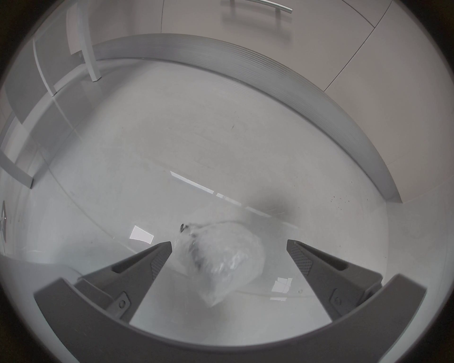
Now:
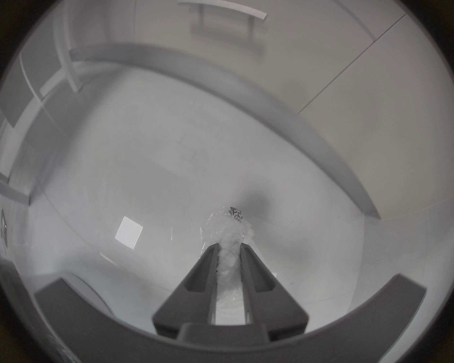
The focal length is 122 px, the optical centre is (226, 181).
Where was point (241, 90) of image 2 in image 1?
[265, 77]
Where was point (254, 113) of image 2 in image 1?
[278, 99]
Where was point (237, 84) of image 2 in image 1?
[262, 71]
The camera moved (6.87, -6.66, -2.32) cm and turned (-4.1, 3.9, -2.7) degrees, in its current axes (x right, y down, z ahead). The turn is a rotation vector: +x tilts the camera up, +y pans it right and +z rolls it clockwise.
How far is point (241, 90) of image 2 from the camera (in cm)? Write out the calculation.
Match in image 1: (265, 77)
Lens distortion: too large to triangulate
Depth ≈ 28.9 cm
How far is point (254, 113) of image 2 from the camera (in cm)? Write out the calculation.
Match in image 1: (278, 99)
Lens distortion: too large to triangulate
Depth ≈ 35.0 cm
